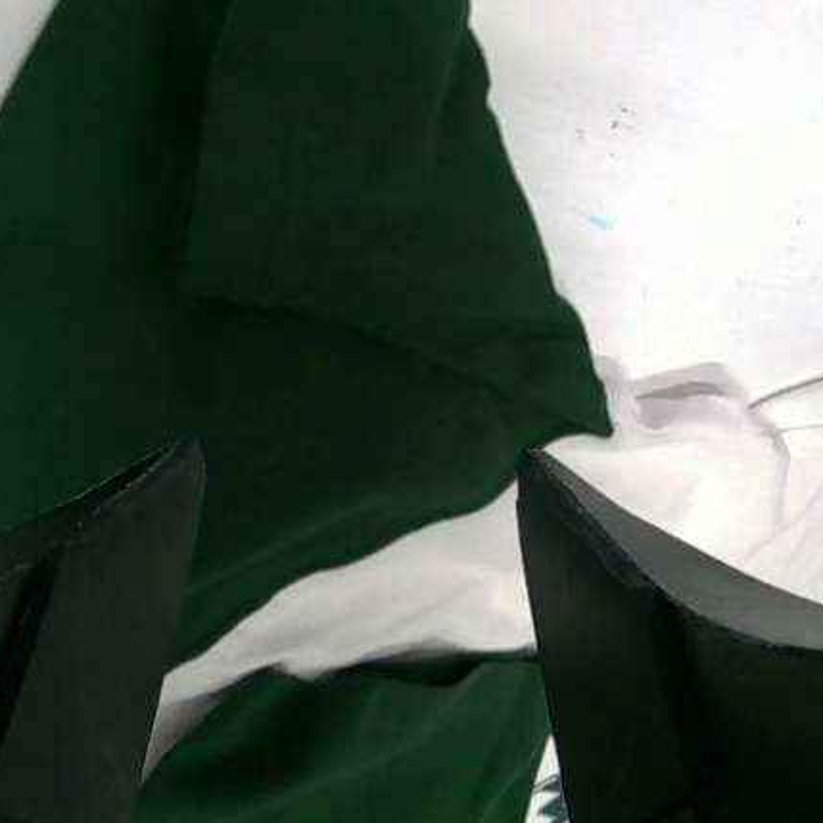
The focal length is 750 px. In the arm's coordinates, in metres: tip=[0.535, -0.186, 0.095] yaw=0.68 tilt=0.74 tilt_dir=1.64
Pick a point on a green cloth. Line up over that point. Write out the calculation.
Green cloth: pixel (240, 225)
Where the gripper would land: (250, 369)
Error right in the image ≈ -0.006 m
Error up in the image ≈ 0.042 m
Image right, in the arm's axes = (cos(yaw), sin(yaw)) = (cos(0.68), sin(0.68)) = (0.778, 0.629)
Image up, in the arm's axes = (-sin(yaw), cos(yaw)) = (-0.629, 0.778)
Move = error right × image right + error up × image up = -0.006 × (0.778, 0.629) + 0.042 × (-0.629, 0.778) = (-0.031, 0.029) m
New position = tip + move = (0.535, -0.186) + (-0.031, 0.029) = (0.504, -0.157) m
Distance to move = √((-0.031)² + 0.029²) = 0.042 m
Lined up already (within 0.02 m)? 0.042 ≥ 0.02, so no
